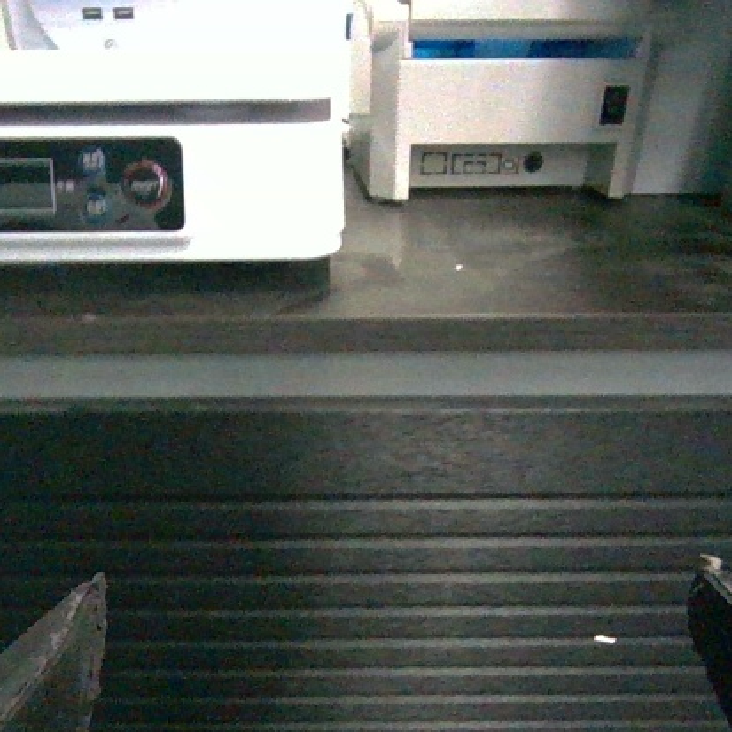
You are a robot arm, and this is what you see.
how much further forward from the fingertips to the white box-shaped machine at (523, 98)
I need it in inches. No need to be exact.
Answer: 16
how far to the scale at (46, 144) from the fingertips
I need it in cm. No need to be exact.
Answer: 25
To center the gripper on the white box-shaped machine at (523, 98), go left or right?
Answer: right
